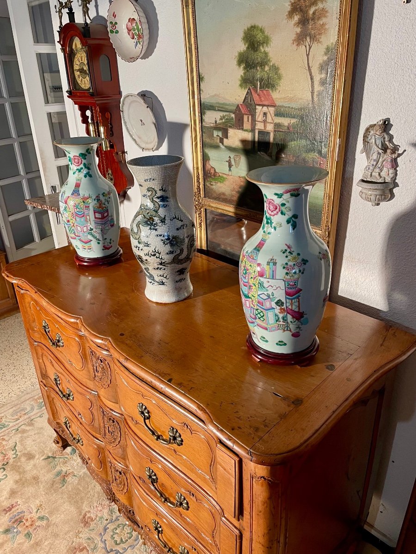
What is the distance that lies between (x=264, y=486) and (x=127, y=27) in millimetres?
1685

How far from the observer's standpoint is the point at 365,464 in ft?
4.58

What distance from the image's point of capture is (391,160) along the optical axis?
1.10 m

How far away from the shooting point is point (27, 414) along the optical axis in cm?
240

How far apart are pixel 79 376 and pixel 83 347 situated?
0.60ft

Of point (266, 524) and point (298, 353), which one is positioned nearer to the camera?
point (266, 524)

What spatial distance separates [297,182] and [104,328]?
2.34 feet

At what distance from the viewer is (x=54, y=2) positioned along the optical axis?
2064mm

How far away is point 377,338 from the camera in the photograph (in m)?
1.18

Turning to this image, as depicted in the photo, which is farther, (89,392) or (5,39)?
(5,39)

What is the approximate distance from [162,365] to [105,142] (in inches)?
49.1

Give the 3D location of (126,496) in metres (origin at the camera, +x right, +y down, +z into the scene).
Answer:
(-0.31, 0.83, 1.61)

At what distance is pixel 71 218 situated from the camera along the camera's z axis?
1.58 m

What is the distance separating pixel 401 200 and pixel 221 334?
621 mm

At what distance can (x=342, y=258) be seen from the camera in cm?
135

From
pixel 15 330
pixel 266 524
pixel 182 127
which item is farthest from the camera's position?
pixel 15 330

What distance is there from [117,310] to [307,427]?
728mm

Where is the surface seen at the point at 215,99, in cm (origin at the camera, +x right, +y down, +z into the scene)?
(3, -61, 146)

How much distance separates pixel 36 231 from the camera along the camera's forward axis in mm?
3629

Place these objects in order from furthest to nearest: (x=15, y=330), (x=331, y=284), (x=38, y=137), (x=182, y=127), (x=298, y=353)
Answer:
(x=15, y=330) > (x=38, y=137) > (x=182, y=127) > (x=331, y=284) > (x=298, y=353)

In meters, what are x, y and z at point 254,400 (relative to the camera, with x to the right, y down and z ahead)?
(0.11, 0.29, 0.99)

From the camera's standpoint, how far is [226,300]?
140 centimetres
